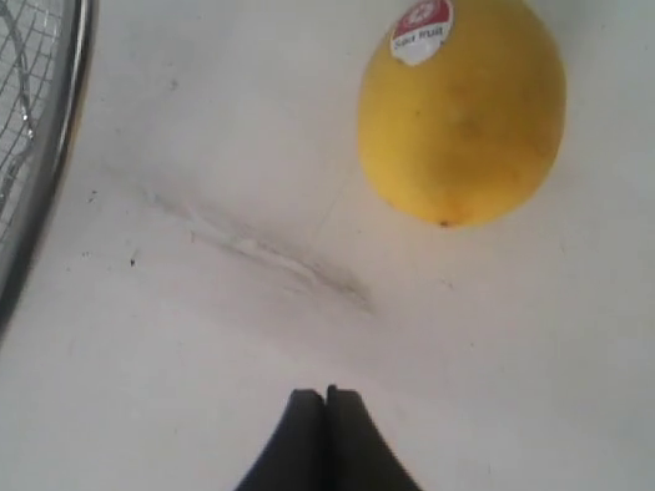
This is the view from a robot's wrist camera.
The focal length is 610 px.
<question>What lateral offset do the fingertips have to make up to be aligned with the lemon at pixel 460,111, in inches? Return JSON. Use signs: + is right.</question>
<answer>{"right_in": 1.3}</answer>
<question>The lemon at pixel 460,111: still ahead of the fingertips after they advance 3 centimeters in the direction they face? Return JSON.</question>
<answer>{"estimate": true}</answer>
